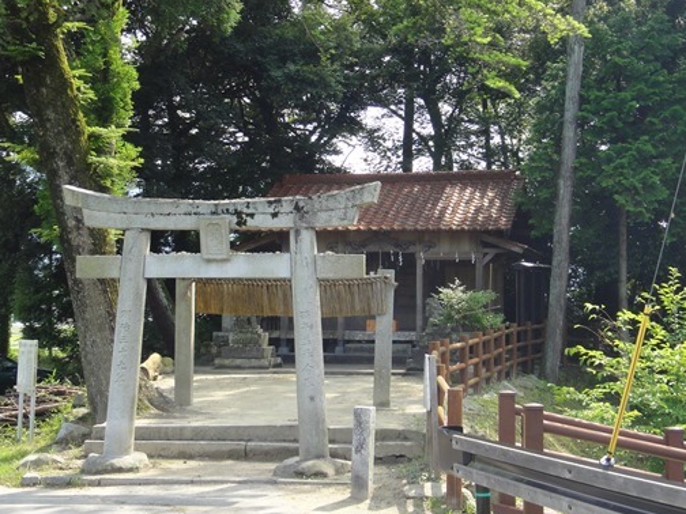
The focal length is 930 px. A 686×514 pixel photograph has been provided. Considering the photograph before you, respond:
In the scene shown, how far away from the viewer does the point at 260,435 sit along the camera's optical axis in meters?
13.0

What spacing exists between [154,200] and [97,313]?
145 inches

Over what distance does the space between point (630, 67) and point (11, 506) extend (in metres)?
18.7

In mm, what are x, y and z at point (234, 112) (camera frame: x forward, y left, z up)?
(27977, 3263, 4375)

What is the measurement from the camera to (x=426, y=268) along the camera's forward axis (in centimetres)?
2578

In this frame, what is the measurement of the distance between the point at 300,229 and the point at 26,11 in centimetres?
659

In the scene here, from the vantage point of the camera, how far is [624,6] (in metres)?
24.6

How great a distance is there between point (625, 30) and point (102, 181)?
48.7ft

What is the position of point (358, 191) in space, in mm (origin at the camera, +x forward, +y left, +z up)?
(11049, -188, 789)

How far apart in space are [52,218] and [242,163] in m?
9.49

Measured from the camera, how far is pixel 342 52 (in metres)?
27.9

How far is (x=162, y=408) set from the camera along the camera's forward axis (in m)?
15.3

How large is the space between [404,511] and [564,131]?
15569 millimetres

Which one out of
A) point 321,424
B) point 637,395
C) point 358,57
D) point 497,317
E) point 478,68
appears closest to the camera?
point 321,424

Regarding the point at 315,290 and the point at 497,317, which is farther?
the point at 497,317

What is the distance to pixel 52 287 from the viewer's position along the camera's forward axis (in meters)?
27.9

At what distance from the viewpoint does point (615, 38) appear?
77.2 ft

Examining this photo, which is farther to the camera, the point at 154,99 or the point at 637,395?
the point at 154,99

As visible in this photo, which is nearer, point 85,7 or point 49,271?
point 85,7

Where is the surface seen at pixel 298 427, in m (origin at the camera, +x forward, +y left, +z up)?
(11.62, 0.55, -2.13)

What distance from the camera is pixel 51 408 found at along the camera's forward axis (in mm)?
18196

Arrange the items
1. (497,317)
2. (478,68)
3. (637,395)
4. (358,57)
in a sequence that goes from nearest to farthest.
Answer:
1. (637,395)
2. (497,317)
3. (478,68)
4. (358,57)

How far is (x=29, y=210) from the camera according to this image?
2778 centimetres
